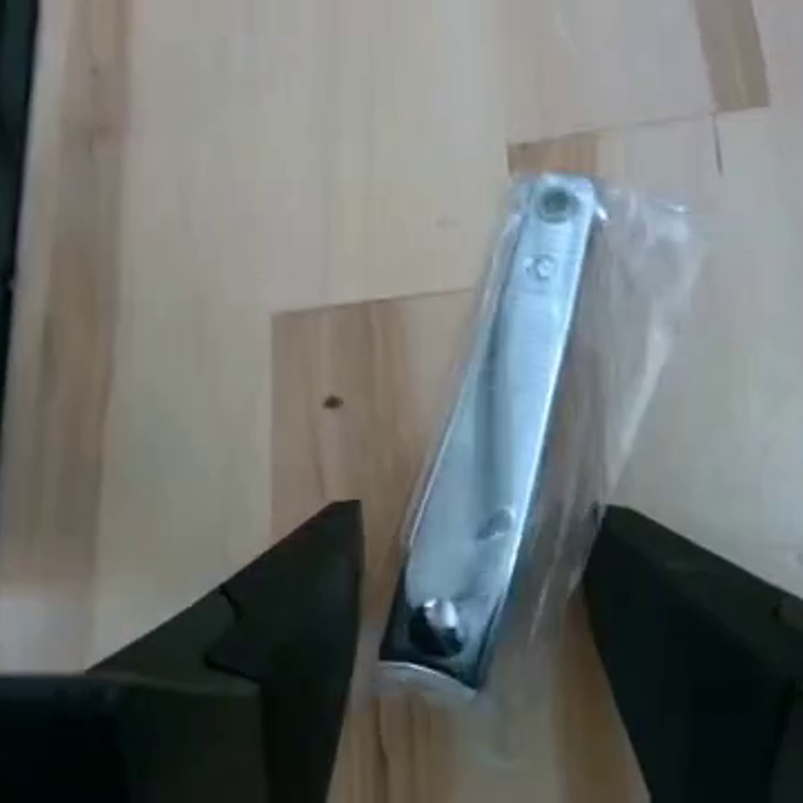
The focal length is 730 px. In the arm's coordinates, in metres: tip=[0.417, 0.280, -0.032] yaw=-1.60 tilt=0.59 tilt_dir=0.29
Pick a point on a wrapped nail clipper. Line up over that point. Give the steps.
Wrapped nail clipper: at (500, 436)
Going straight down, the gripper lands at: (477, 529)
Gap right in the picture ≈ 0.007 m
Gap up in the picture ≈ 0.009 m
Picture right, in the arm's axes = (cos(yaw), sin(yaw)) = (cos(-1.60), sin(-1.60)) = (-0.029, -1.000)
Picture up, in the arm's axes = (-sin(yaw), cos(yaw)) = (1.000, -0.029)
Move = gap right × picture right + gap up × picture up = 0.007 × (-0.029, -1.000) + 0.009 × (1.000, -0.029) = (0.009, -0.007) m
Target = tip + move = (0.417, 0.280) + (0.009, -0.007) = (0.426, 0.273) m
Length of the move = √(0.009² + (-0.007)²) = 0.011 m
Already lined up (within 0.02 m)? 0.011 < 0.02, so yes
